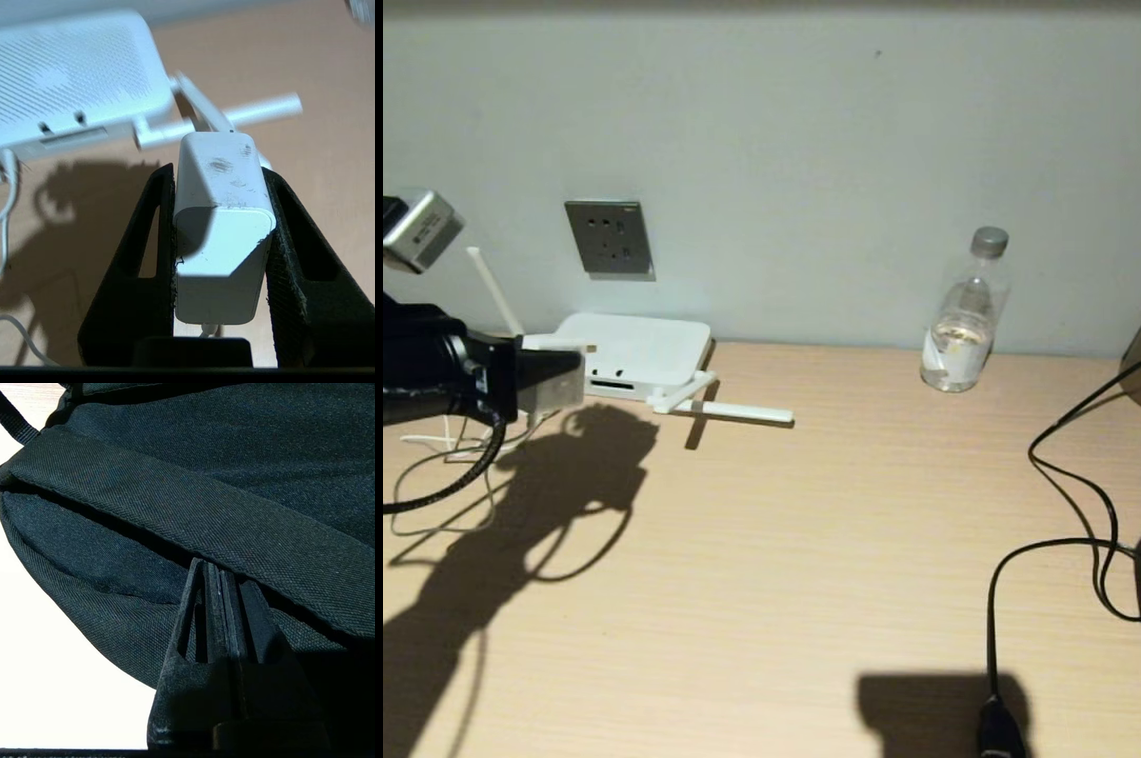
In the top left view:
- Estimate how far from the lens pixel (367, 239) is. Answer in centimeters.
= 30.6
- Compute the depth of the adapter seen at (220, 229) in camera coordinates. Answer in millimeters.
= 97
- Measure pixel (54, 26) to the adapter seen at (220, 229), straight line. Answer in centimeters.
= 28.2
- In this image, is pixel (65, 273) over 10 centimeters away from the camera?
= yes
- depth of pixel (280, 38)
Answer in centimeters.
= 37.8
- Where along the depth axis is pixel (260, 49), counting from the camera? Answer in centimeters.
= 36.9
